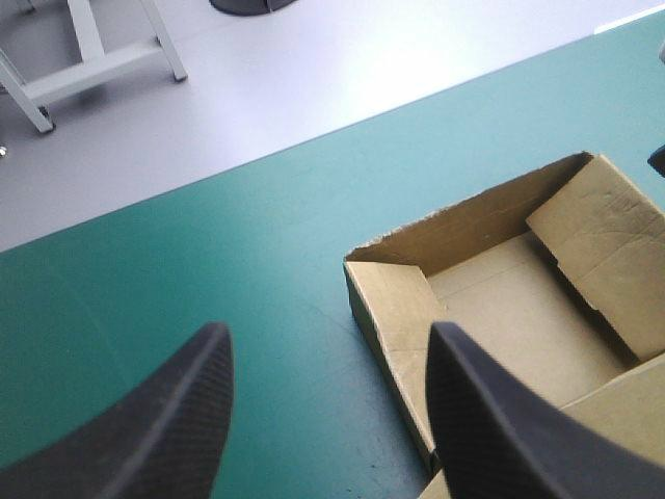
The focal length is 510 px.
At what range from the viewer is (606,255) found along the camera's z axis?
494 millimetres

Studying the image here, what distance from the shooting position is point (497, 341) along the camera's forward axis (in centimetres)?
53.5

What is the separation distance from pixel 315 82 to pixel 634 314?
179.9 cm

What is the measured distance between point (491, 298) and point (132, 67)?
203.5 centimetres

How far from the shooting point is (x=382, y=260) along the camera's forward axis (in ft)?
1.747

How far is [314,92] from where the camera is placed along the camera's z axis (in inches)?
81.75

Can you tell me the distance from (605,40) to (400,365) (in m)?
0.635

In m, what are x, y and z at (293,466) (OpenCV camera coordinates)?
(-0.034, 0.233, 0.498)

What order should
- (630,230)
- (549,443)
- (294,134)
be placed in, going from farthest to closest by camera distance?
(294,134), (630,230), (549,443)

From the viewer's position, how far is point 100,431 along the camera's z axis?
0.242 ft

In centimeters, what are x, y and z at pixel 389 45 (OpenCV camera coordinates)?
(25.5, -75.4, 217.3)

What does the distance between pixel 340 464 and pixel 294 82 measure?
1841mm

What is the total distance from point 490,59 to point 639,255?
170.7 cm

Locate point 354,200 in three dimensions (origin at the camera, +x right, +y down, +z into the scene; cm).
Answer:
(3.5, -3.2, 67.7)

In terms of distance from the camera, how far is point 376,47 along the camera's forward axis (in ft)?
7.143

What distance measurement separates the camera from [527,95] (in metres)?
0.736

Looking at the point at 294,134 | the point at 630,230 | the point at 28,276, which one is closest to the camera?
the point at 630,230

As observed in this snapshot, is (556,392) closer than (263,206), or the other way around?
(556,392)

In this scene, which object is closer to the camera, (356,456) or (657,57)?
(356,456)

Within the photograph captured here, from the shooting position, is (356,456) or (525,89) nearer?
(356,456)

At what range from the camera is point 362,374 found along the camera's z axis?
53.9 cm

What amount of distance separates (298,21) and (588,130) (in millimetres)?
1958

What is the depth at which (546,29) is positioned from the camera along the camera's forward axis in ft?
6.731
